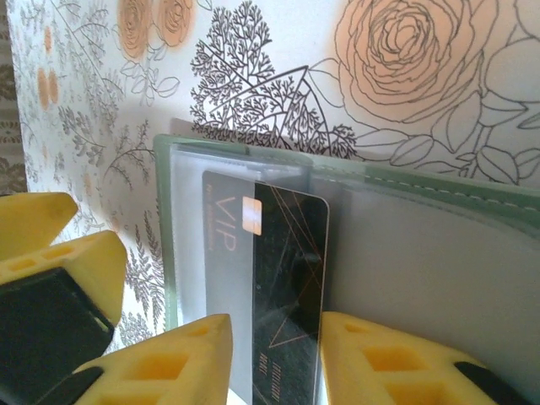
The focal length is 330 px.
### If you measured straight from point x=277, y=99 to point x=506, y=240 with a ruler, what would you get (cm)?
7.2

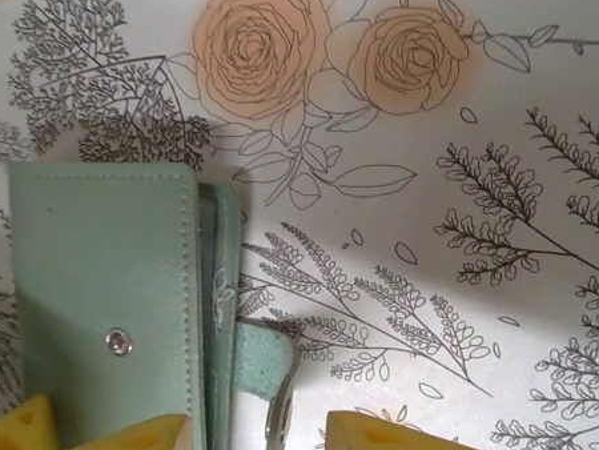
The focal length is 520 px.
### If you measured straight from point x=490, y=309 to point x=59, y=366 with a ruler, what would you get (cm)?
12.8

